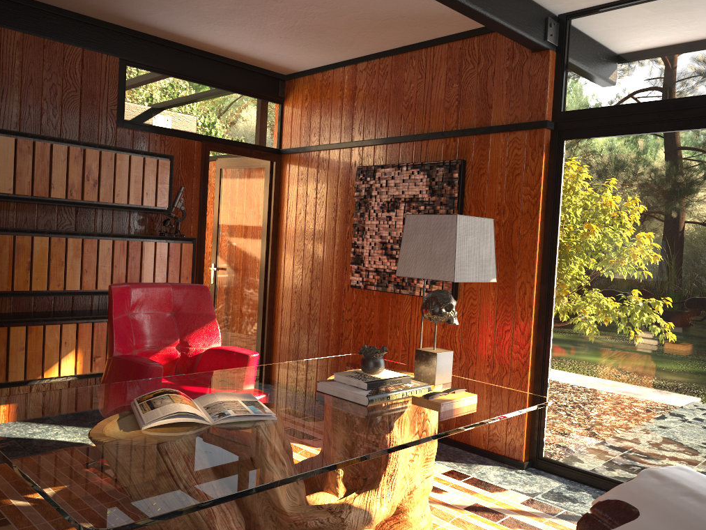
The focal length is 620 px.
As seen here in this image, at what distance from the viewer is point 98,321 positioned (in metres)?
3.85

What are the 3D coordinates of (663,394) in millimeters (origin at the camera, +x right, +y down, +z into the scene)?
(1543, 643, 3073)

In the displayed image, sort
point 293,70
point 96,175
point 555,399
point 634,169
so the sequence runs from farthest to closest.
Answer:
1. point 293,70
2. point 96,175
3. point 555,399
4. point 634,169

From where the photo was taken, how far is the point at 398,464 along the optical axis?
2.47m

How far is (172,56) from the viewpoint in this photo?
4393mm

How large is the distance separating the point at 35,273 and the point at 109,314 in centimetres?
89

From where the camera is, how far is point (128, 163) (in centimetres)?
389

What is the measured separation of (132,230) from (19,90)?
109 cm

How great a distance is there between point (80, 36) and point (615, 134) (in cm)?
328

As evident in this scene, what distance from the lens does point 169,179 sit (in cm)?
413

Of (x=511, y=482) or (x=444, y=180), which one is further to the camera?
(x=444, y=180)

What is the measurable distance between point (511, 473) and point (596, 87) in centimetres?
216

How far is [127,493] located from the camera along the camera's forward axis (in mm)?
1389

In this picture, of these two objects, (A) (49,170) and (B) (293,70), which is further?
(B) (293,70)

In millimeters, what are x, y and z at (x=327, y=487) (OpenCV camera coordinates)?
(-100, 889, 2468)

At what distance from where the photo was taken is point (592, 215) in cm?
334

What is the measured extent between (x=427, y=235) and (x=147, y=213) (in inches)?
94.0

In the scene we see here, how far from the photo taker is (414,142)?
4127mm

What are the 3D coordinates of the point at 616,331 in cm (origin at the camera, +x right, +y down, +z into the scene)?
(138, 35, 324)

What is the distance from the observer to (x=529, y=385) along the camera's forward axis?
3518 mm

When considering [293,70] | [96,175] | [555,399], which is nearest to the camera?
[555,399]

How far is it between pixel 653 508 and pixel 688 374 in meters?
1.37
